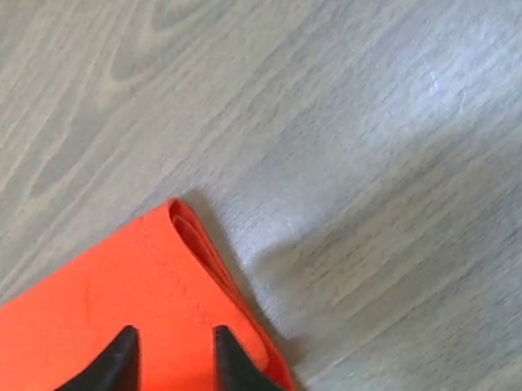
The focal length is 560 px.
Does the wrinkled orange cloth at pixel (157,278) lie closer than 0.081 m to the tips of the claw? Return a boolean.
True

